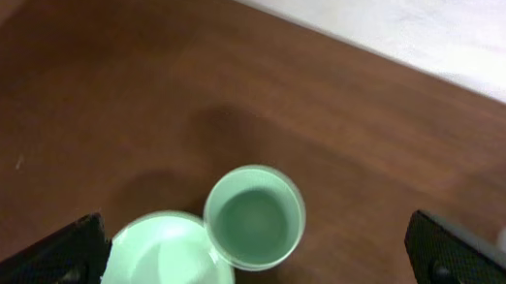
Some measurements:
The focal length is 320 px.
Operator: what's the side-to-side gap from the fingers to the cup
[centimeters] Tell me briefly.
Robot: Something like 0.6 centimetres to the left.
